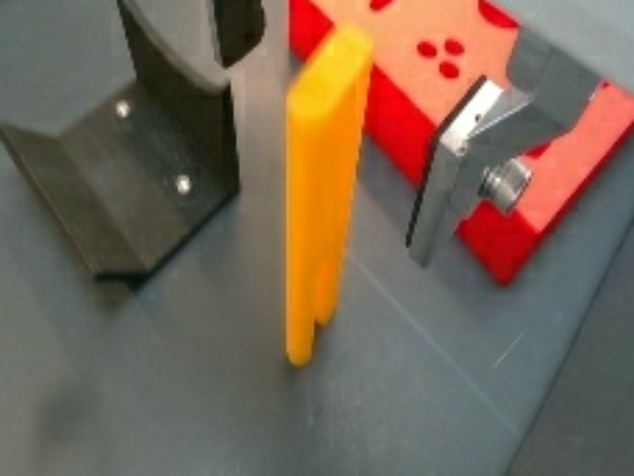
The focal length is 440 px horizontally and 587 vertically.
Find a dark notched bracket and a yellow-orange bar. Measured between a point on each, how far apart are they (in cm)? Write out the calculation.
Dark notched bracket: at (145, 168), depth: about 30.5 cm
Yellow-orange bar: at (326, 104), depth: about 13.6 cm
Difference in the image plane: about 11.8 cm
Depth difference = 30.5 - 13.6 = 16.9 cm
Total distance = sqrt(difference in the image plane^2 + depth difference^2) = sqrt(11.8^2 + 16.9^2) = 20.6 cm
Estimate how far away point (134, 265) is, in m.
0.264
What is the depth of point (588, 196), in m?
0.316
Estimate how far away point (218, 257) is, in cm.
28.4
